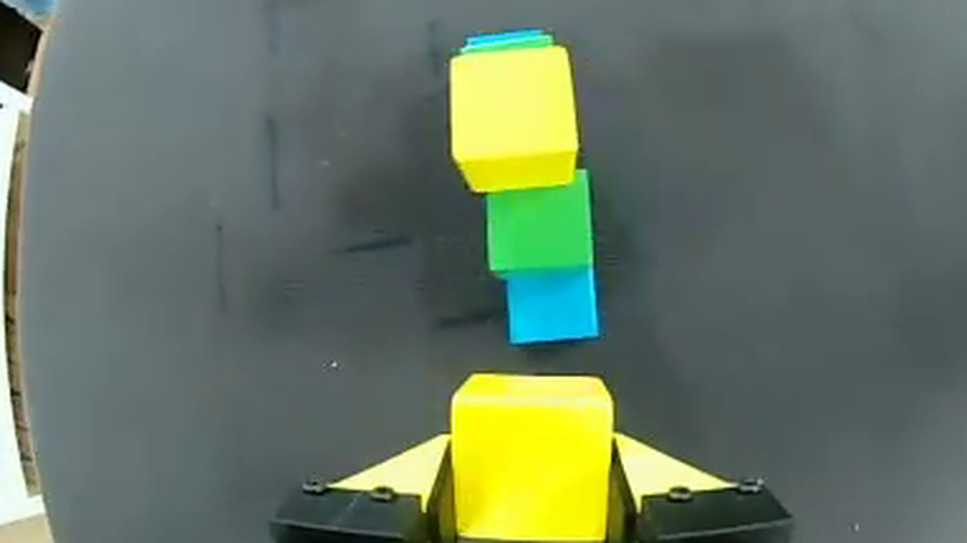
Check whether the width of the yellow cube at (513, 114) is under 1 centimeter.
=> nope
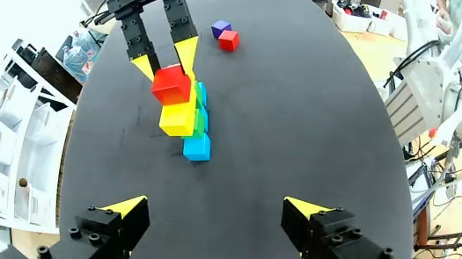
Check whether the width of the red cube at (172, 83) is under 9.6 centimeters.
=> yep
